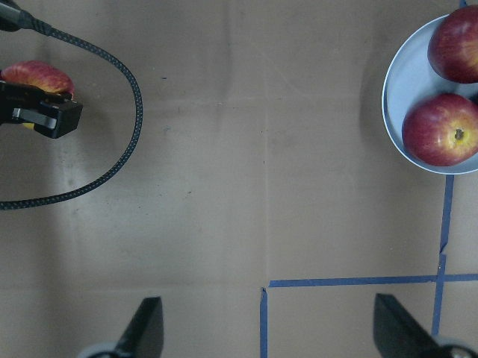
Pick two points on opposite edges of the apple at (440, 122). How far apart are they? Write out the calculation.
True size ≈ 7.7 cm
Opposite edges: (440, 94), (440, 165)
Size in pixels = 165 - 94 = 71 px
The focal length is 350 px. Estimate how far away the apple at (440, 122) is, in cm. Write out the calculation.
Depth = focal length × true size / size in pixels = 350 × 7.7 / 71 = 38.0 cm
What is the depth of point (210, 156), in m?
0.43
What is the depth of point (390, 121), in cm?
41.2
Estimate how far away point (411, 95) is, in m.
0.41
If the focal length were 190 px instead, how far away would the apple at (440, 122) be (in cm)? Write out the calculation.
Depth = focal length × true size / size in pixels = 190 × 7.7 / 71 = 20.6 cm
